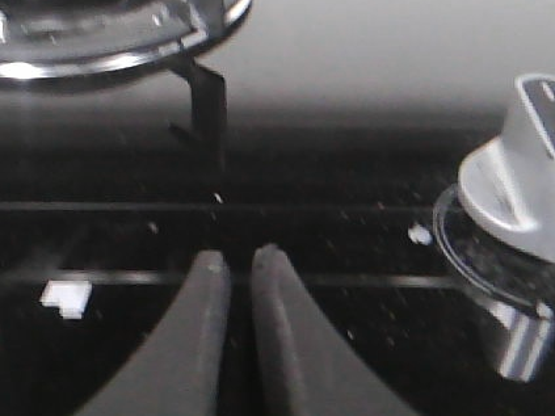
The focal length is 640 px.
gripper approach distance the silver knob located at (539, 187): 4.7 cm
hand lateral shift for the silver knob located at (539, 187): right by 7.5 cm
